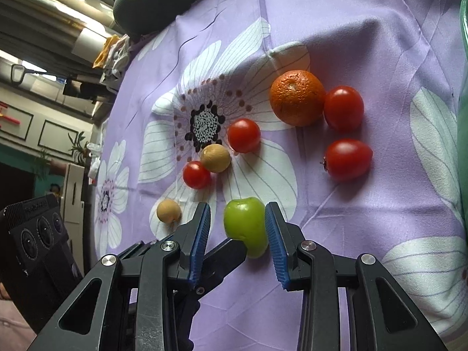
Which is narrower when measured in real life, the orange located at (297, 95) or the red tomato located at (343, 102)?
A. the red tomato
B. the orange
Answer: A.
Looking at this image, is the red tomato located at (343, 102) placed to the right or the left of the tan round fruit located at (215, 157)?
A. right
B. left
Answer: A.
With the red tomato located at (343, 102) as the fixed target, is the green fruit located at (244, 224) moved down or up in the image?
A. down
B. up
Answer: B.
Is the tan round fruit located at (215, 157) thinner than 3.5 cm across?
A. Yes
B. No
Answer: A.
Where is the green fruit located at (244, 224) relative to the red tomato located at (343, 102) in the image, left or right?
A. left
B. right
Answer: A.
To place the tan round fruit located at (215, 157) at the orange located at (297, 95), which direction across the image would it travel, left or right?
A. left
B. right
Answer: B.
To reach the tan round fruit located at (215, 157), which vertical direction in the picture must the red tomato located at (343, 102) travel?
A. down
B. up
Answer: A.
